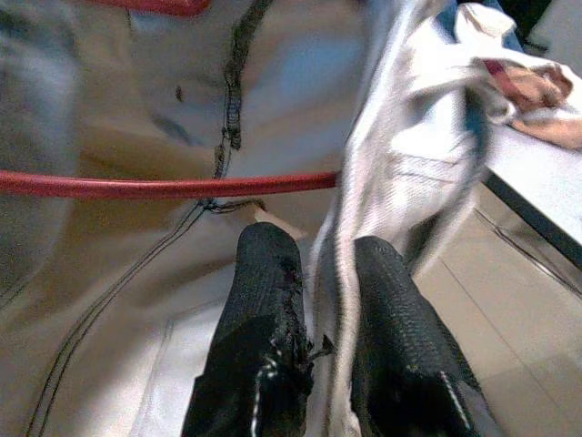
Q1. What depth would a depth sensor at the camera report for the surface at (535, 128)? Reply in plain English.
A1. The camera is 54.1 cm from the surface at (535, 128).

Q2. Checking: how far is the surface at (356, 326) from my camera right now? Reply in plain English.
A2. The camera is 6.9 cm from the surface at (356, 326).

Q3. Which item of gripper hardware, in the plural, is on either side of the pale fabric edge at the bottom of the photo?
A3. Fingers

Q4. What is the depth value of the surface at (374, 262)? Reply in plain English.
A4. Looks like 7.4 cm.

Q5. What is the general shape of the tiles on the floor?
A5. Rectangular

Q6. How far back from the lens is the spot located at (332, 301)? Reply in plain English.
A6. Somewhere near 7.6 cm.

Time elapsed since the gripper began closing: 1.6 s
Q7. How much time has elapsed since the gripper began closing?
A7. The time elapsed since the gripper began closing is 1.6 s.

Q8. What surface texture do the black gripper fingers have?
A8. Ridged and textured

